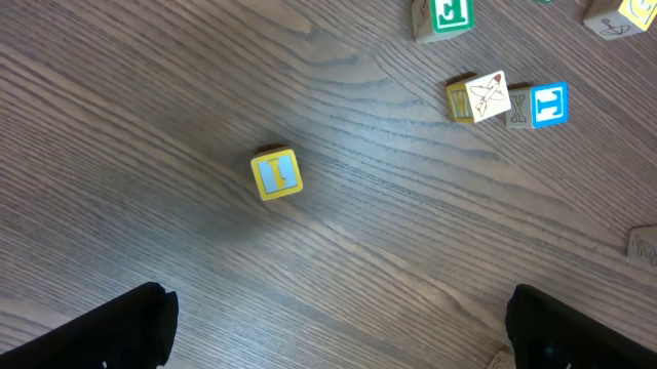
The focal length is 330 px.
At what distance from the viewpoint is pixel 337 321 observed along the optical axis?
0.29 m

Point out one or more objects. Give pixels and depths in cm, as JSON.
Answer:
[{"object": "loose yellow cube", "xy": [276, 173], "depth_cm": 22.5}]

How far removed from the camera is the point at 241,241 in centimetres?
26.2

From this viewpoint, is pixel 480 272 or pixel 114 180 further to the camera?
pixel 480 272

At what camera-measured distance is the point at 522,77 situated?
0.27 m

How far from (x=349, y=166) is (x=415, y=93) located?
3.01 inches

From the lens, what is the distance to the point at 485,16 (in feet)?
0.84

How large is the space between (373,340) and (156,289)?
249 mm

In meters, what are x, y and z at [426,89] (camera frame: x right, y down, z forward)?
(0.075, -0.075, 0.261)

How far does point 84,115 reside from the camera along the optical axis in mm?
228

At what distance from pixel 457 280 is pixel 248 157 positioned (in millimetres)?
210

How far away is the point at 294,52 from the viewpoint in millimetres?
241

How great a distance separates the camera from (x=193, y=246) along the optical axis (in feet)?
0.84

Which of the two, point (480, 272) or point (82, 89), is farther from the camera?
point (480, 272)

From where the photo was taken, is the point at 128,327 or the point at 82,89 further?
the point at 82,89

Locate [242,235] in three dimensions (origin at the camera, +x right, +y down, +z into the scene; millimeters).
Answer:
(-69, 39, 261)

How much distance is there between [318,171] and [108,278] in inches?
7.09

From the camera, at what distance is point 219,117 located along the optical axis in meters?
0.24
